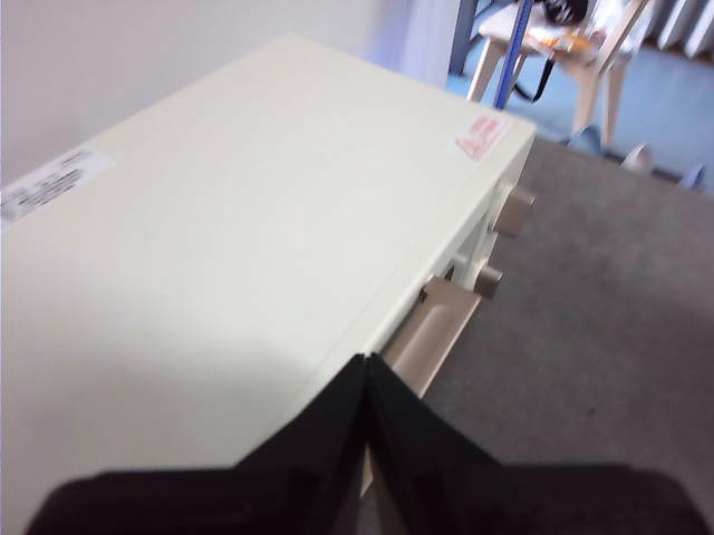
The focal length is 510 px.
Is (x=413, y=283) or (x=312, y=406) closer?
(x=312, y=406)

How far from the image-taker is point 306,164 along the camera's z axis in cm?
29.7

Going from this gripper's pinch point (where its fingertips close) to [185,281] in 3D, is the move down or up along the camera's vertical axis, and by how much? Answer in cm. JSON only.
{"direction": "up", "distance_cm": 2.3}

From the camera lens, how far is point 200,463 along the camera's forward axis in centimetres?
18.1

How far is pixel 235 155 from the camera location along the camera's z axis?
0.299 meters

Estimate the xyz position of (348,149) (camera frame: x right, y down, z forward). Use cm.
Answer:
(-1.0, -7.2, 30.9)

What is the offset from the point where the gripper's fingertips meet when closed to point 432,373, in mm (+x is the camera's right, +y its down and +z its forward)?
(29, 18, 104)

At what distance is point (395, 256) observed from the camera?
0.825 feet

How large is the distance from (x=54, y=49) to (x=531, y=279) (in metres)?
0.472

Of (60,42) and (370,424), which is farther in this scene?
(60,42)

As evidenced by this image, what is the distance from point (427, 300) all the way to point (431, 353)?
3.0cm

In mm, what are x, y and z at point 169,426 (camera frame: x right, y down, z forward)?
(-73, 59, 190)

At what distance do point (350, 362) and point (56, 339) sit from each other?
0.157 m

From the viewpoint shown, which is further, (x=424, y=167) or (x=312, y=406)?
(x=424, y=167)

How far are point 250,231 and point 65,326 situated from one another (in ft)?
0.300

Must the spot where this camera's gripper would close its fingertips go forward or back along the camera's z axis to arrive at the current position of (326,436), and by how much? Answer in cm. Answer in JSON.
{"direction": "back", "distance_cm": 3.5}

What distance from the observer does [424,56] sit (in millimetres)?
1139

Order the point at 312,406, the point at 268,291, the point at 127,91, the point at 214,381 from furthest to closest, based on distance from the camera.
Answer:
the point at 127,91 > the point at 268,291 > the point at 214,381 > the point at 312,406

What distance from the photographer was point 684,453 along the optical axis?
15.61 inches

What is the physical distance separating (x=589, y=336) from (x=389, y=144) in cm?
27.9

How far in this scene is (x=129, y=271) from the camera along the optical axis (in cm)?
24.0

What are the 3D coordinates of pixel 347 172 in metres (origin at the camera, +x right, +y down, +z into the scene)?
(-0.010, -0.056, 0.295)

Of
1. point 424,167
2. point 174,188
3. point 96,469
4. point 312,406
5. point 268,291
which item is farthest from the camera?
point 424,167

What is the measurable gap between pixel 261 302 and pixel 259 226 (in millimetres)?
49

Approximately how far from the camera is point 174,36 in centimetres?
51.6

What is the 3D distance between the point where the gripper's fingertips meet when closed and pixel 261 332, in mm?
106

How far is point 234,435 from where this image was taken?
18.8 centimetres
